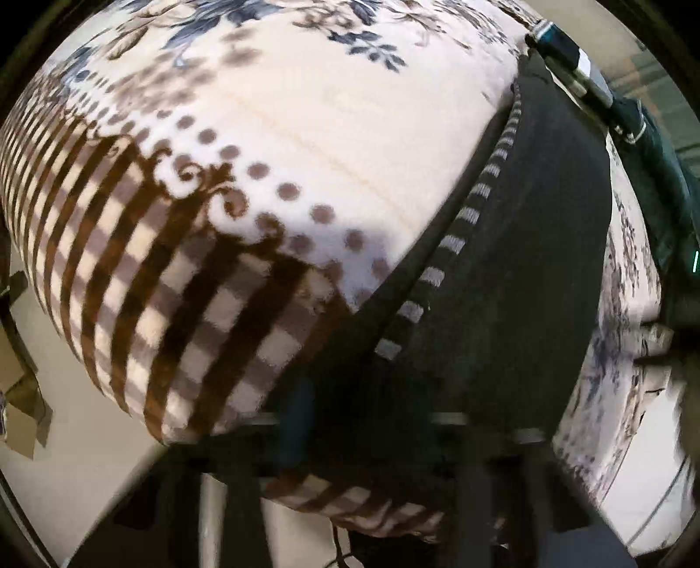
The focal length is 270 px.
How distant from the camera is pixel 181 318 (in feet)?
0.34

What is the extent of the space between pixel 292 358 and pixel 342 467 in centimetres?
5.6

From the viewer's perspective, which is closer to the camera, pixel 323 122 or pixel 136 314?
pixel 136 314

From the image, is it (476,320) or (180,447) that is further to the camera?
(476,320)

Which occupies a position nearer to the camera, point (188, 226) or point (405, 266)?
point (188, 226)

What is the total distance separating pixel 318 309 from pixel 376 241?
0.04m

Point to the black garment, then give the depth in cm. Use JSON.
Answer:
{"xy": [502, 279], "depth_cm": 13.6}

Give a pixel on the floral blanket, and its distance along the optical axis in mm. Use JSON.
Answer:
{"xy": [306, 130], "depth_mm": 121}

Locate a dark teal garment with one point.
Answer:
(656, 184)

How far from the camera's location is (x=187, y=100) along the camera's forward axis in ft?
0.33

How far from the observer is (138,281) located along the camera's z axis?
96 mm

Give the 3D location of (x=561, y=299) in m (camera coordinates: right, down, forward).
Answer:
(0.148, 0.002, 0.147)

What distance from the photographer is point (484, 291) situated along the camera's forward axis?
0.436 feet

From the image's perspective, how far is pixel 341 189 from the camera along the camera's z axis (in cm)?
12.5

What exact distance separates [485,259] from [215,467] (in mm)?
155

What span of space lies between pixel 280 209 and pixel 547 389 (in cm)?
19.8

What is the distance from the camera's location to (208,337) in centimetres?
10.5

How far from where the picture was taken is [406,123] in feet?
0.46

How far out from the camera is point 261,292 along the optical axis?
0.11m

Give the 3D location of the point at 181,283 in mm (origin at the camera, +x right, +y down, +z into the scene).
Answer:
(-76, -6, 102)
